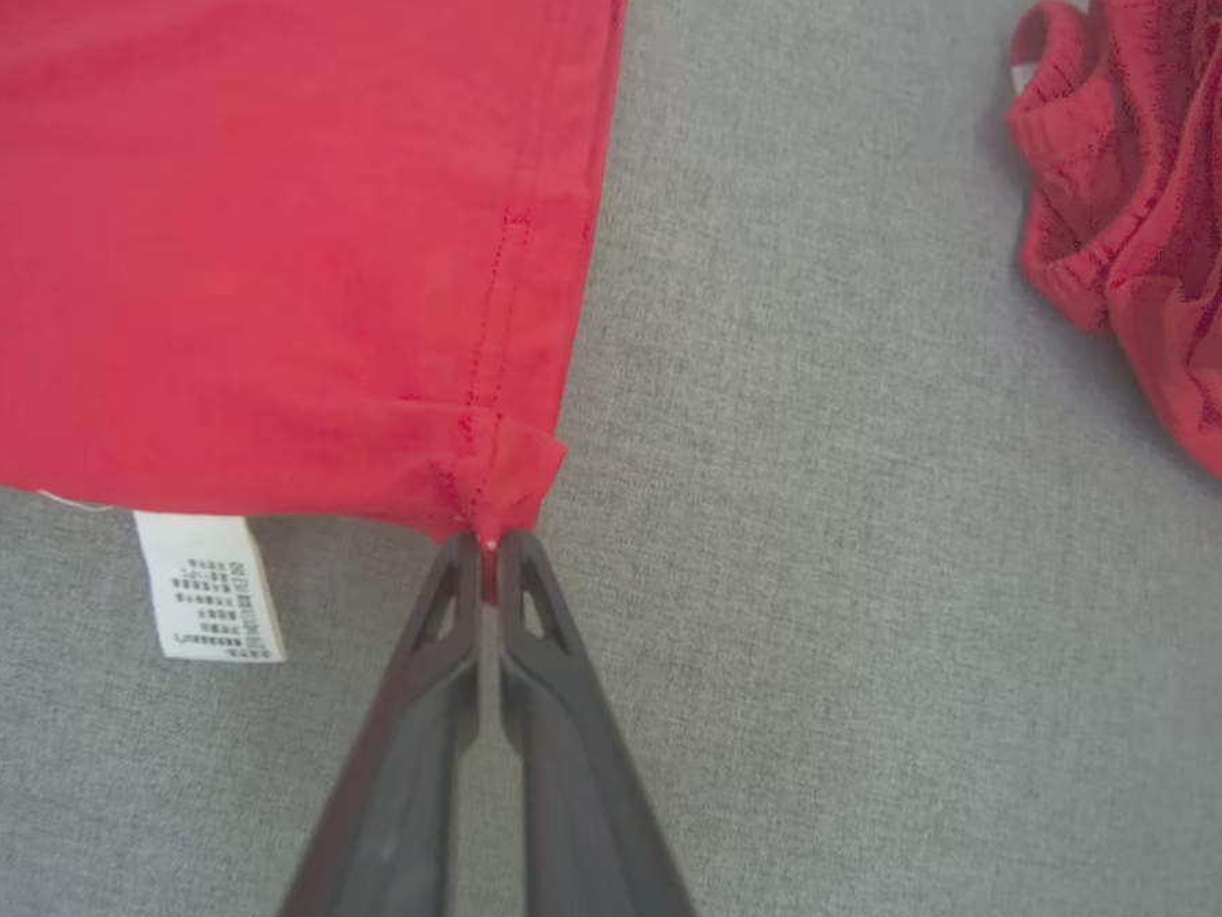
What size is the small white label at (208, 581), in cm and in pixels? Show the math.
True size ≈ 2.9 cm
Edges: (195, 515), (224, 660)
Apparent size = sqrt((224 - 195)^2 + (660 - 515)^2) = 148 px
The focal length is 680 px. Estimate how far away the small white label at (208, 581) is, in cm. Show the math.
Distance from the camera = focal length * true size / apparent size = 680 * 2.9 / 148 = 13.3 cm
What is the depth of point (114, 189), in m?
0.15
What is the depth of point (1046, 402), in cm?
19.0
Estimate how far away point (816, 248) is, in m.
0.18
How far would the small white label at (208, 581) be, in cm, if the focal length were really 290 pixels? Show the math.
Distance from the camera = focal length * true size / apparent size = 290 * 2.9 / 148 = 5.7 cm
